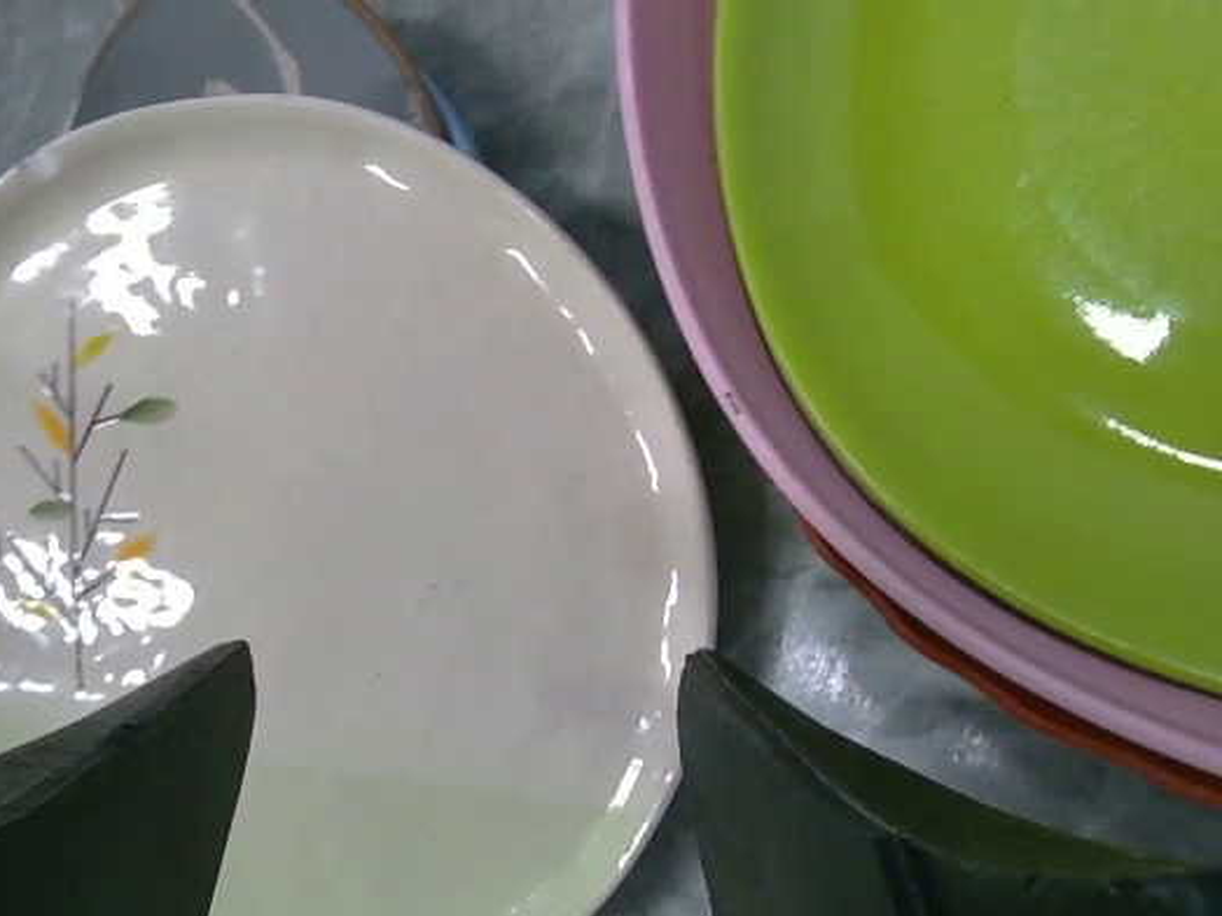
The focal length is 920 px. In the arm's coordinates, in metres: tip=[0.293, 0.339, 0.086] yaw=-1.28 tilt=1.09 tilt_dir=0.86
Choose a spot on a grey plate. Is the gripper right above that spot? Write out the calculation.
Grey plate: at (176, 47)
Where the gripper would land: (648, 643)
Gap right in the picture ≈ -0.147 m
Gap up in the picture ≈ 0.163 m
Picture right, in the arm's axes = (cos(yaw), sin(yaw)) = (cos(-1.28), sin(-1.28)) = (0.287, -0.958)
Picture up, in the arm's axes = (-sin(yaw), cos(yaw)) = (0.958, 0.287)
Move = gap right × picture right + gap up × picture up = -0.147 × (0.287, -0.958) + 0.163 × (0.958, 0.287) = (0.114, 0.188) m
New position = tip + move = (0.293, 0.339) + (0.114, 0.188) = (0.407, 0.527) m
Length of the move = √(0.114² + 0.188²) = 0.220 m
Lined up (within 0.02 m)? 0.220 ≥ 0.02, so no
